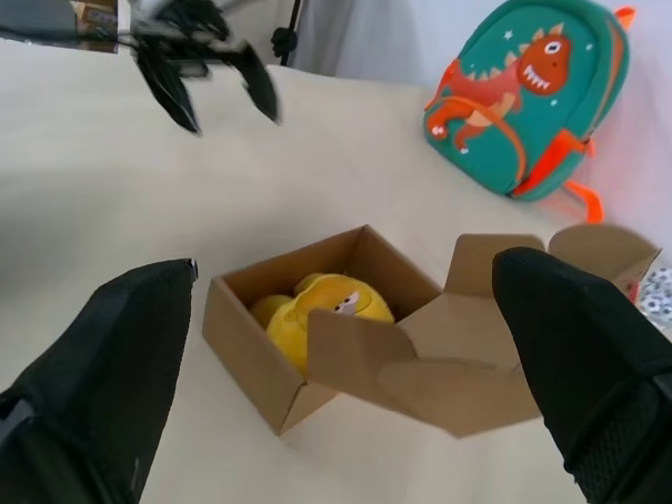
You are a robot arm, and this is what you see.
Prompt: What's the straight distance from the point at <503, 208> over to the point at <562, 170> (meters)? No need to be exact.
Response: 0.10 meters

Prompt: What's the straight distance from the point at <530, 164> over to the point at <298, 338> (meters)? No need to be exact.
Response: 0.51 meters

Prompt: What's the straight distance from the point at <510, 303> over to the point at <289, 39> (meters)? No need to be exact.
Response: 1.11 meters

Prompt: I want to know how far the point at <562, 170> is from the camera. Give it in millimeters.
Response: 627 millimeters

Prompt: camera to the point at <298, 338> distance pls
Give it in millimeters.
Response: 263 millimeters

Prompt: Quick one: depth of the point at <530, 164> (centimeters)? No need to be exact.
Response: 64 centimeters

